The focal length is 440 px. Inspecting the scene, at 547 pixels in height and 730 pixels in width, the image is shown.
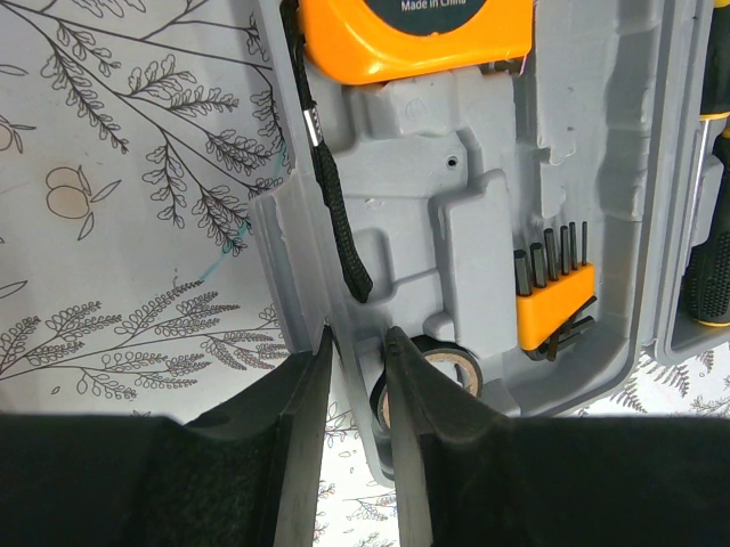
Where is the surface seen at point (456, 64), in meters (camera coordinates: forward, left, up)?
(0.109, -0.022, 0.053)

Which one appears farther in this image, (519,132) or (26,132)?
(519,132)

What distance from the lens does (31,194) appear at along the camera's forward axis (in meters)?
0.110

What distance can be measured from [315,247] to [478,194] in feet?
0.171

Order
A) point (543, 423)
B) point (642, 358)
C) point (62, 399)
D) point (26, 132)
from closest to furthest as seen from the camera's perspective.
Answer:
1. point (543, 423)
2. point (26, 132)
3. point (62, 399)
4. point (642, 358)

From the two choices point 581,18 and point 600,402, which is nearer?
point 581,18

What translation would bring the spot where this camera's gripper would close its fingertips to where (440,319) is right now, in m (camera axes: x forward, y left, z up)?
(0.000, -0.028, 0.005)

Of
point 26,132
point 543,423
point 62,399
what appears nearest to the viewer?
point 543,423

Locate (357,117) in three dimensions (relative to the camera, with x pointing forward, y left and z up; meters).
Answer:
(0.120, 0.003, 0.044)

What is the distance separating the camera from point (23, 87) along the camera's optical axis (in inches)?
4.04

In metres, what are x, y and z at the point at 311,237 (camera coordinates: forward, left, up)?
(0.121, 0.015, 0.011)

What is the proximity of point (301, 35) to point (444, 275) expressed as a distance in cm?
8.0

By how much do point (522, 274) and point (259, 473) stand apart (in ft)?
0.413

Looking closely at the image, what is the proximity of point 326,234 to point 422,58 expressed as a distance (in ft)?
0.164

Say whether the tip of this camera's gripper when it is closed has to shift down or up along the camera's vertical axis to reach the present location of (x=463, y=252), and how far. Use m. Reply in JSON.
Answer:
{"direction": "up", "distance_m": 0.027}

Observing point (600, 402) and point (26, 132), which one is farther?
point (600, 402)

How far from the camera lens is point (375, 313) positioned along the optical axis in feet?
0.468

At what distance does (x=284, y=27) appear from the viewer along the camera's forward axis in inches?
4.05

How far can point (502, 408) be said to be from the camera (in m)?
0.169

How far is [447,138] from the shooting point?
12.9cm

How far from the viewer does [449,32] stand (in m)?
0.104

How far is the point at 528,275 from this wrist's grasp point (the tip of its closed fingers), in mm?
64

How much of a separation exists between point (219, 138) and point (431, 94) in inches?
2.30

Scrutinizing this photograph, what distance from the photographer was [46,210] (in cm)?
11.3

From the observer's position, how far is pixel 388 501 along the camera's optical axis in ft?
0.648

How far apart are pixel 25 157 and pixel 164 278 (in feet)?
0.145

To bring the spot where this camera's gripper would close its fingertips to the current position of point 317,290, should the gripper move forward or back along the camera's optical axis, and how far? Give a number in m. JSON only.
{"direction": "back", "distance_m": 0.023}
